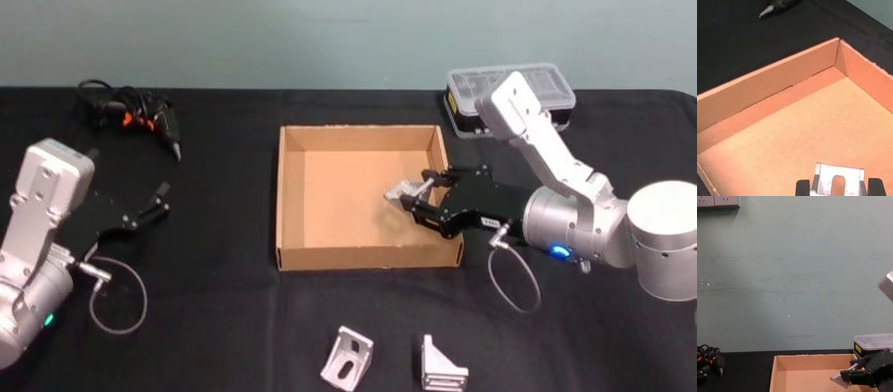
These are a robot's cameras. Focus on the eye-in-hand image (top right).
- Let me know the depth of the box floor at 802,143.
- 28.4 centimetres
- Distance, the box floor at 802,143 to the surface at 731,135?
- 6.8 centimetres
- Looking at this photo, what's the depth of the surface at 748,184?
- 25.2 centimetres
- Give me the range from the camera to the surface at 731,135.
- 28.4 centimetres
- depth from camera for the surface at 719,17
- 42.4 centimetres
